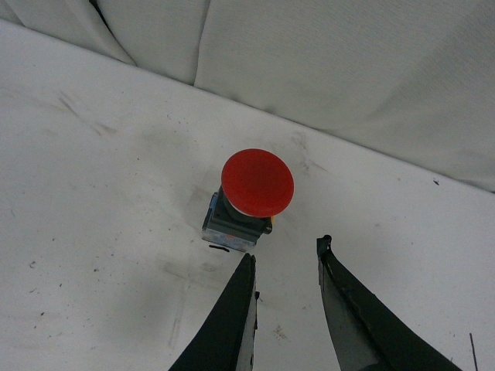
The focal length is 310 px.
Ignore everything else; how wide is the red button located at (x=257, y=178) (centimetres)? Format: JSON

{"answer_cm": 3.7}

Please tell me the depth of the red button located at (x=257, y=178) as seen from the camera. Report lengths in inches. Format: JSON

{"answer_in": 6.1}

